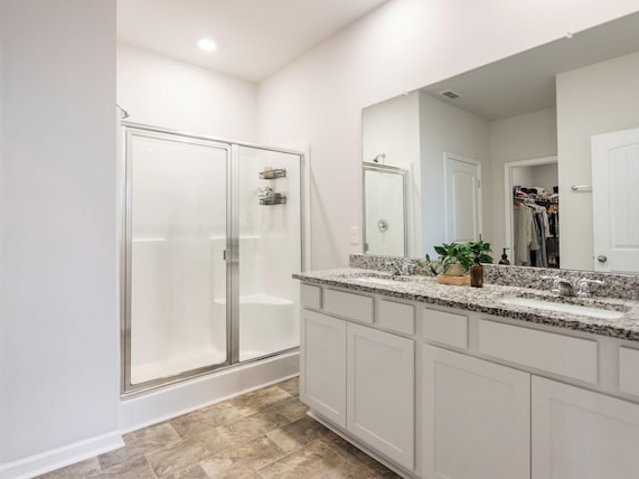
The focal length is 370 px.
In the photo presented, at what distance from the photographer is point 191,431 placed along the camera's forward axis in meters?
2.14

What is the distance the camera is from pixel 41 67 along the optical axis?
1.78 m

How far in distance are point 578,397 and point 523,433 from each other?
0.76 ft

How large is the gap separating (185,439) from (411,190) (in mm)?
1952

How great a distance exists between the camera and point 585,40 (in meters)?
1.58

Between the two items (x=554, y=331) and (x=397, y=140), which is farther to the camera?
(x=397, y=140)

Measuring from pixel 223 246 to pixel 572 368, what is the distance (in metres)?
2.27

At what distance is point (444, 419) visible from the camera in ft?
4.83

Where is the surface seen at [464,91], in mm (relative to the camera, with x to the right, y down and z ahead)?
(807, -822, 2026)

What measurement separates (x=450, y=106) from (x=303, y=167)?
51.7 inches

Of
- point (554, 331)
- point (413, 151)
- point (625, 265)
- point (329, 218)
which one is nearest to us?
point (554, 331)

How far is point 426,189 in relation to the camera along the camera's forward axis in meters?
2.17

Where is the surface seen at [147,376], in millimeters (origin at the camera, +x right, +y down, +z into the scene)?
(-1152, 916, 2447)

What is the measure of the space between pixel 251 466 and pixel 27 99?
6.82 ft

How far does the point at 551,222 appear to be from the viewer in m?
1.70

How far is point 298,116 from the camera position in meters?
3.14

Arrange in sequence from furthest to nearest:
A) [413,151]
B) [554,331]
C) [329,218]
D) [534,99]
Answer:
[329,218] > [413,151] > [534,99] > [554,331]

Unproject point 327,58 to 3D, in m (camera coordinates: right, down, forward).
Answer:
(0.06, -1.41, 2.85)

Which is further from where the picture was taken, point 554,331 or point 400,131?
point 400,131

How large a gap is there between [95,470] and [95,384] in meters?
0.40

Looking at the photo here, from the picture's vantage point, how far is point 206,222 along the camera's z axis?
2.77m

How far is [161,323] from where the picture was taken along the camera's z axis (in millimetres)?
2861

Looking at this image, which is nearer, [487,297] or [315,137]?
[487,297]
